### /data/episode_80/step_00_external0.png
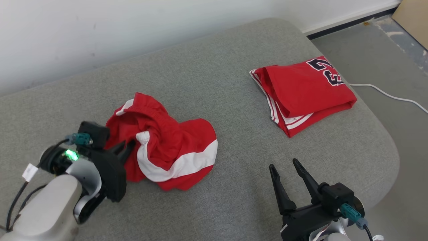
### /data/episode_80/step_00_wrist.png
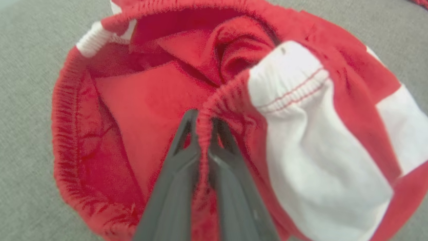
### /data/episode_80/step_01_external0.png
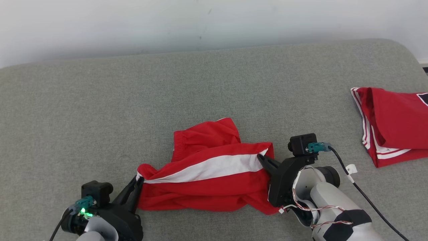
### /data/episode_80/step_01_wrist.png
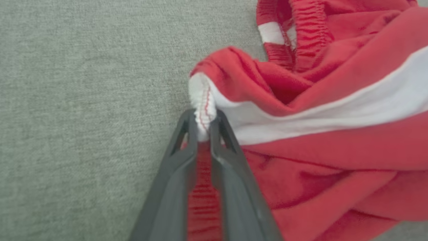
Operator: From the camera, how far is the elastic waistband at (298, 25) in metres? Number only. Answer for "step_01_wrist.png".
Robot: 0.14
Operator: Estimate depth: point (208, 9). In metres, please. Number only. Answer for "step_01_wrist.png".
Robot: 0.17
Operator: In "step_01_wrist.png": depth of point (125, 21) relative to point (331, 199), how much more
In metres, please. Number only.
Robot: 0.04
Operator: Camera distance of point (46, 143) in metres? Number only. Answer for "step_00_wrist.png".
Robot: 0.16
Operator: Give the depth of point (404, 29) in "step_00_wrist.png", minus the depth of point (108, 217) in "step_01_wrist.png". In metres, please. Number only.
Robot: 0.17
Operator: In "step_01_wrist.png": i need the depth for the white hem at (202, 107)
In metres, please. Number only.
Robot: 0.10
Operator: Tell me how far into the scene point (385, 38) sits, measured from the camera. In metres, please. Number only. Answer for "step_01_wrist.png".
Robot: 0.12
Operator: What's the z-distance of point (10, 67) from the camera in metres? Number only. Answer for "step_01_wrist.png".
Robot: 0.11
